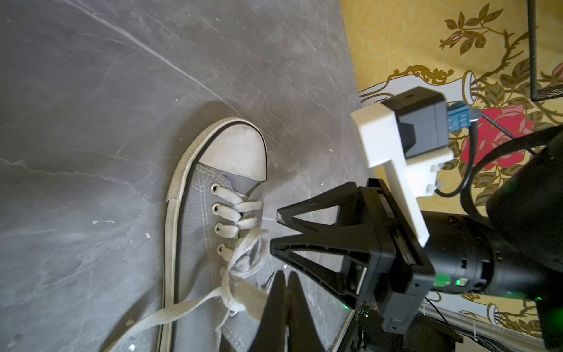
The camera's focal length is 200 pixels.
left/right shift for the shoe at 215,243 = Left: 5.8cm
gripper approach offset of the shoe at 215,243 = 6.2cm
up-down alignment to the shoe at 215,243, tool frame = Down: 4.0cm
